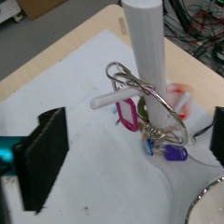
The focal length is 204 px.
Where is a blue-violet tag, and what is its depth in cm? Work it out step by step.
Position in the image: (175, 152)
Edges: (163, 153), (187, 153)
Size in the image = 187 − 163 = 24 px
True size ≈ 3.4 cm
Distance from the camera = focal length × true size ÷ size in the image = 204 × 3.4 ÷ 24 = 28.9 cm
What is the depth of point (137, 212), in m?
0.290
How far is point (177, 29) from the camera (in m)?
1.308
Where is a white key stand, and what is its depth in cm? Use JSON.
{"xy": [147, 60], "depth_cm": 12.1}
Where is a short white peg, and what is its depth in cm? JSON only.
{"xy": [112, 99], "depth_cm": 13.4}
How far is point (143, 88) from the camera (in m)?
0.147
